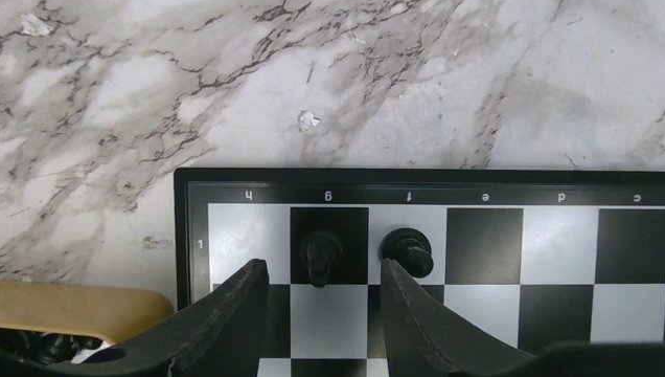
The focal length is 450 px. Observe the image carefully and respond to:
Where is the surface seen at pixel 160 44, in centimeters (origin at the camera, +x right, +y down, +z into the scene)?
(-7.3, -6.1, 19.6)

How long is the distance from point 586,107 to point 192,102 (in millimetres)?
171

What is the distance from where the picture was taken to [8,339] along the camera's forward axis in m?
0.19

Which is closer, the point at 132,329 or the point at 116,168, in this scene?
the point at 132,329

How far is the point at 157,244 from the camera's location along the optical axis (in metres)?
0.20

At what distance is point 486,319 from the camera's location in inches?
7.23

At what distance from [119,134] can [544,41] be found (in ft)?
0.61

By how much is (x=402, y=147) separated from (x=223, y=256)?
0.289ft

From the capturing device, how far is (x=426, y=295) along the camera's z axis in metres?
0.11

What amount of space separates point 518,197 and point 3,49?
0.733 feet

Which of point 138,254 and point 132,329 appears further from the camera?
point 138,254

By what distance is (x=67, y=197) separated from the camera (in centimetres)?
19.9

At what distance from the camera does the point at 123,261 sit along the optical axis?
7.89 inches

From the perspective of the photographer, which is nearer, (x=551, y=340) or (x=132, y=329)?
(x=132, y=329)

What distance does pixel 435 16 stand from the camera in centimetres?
19.5

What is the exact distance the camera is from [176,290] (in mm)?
201

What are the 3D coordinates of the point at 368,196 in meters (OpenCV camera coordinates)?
(0.015, 0.003, 0.182)

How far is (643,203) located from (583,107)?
0.157 ft

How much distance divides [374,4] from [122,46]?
4.26 inches

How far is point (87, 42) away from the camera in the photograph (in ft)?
0.64

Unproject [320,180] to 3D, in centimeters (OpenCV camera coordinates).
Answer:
(-0.5, -0.3, 18.2)
